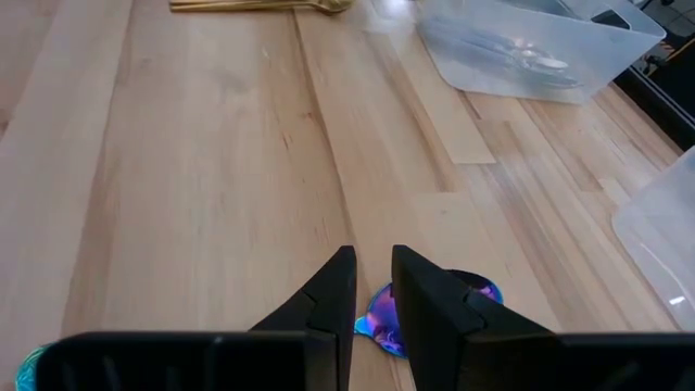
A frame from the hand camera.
Check the distance from my fingertips to the iridescent purple-blue spoon seen at 382,318. (in centimetres) Roughly is fine.
Around 8cm to the iridescent purple-blue spoon seen at 382,318.
